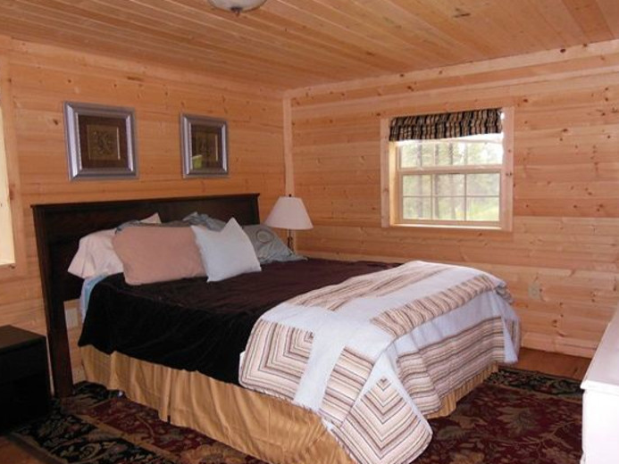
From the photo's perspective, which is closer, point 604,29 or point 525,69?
point 604,29

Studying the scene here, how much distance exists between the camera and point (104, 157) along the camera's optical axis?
3568 mm

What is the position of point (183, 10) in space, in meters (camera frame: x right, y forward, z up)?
(-0.65, 2.65, 1.15)

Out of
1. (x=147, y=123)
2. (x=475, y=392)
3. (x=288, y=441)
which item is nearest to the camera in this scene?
(x=288, y=441)

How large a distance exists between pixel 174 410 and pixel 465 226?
2.76 m

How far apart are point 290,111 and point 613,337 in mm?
3972

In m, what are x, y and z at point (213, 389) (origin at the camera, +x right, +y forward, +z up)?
(-0.49, 2.63, -0.80)

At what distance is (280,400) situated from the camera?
7.69ft

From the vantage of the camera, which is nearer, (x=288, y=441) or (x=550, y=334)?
(x=288, y=441)

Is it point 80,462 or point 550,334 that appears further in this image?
point 550,334

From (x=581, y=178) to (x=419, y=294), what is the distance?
6.19ft

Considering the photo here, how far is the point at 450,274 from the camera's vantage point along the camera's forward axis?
3.12m

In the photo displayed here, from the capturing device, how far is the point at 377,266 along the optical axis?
3578mm

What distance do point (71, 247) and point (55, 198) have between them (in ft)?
1.11

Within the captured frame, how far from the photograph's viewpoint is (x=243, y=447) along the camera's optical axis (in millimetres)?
2521

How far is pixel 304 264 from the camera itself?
12.6 ft

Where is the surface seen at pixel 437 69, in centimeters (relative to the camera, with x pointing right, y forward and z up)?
(104, 424, 133)

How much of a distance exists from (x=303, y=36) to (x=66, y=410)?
2695 millimetres

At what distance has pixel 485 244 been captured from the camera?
4.17 metres

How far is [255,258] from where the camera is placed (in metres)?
3.57

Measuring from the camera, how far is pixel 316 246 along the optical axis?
5187 mm

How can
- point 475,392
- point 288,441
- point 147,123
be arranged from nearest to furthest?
point 288,441 → point 475,392 → point 147,123

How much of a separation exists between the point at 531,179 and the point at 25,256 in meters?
3.55
